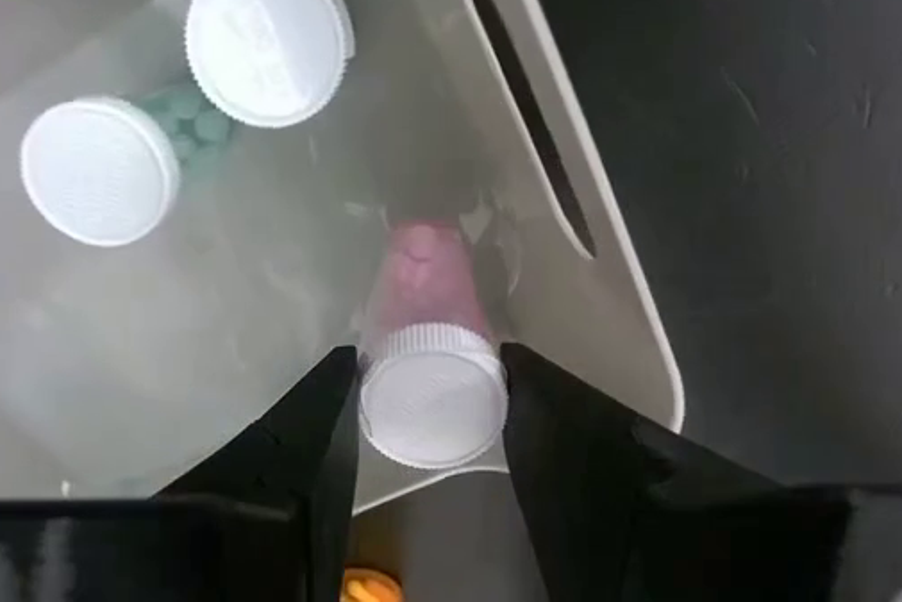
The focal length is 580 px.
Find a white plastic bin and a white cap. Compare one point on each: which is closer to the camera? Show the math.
White plastic bin: at (63, 363), depth ≈ 18.9 cm
White cap: at (270, 24), depth ≈ 9.6 cm
Comparison: 9.6 < 18.9
Closer to the camera: white cap
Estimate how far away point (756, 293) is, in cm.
18.3
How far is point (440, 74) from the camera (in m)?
0.157
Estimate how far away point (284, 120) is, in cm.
10.2
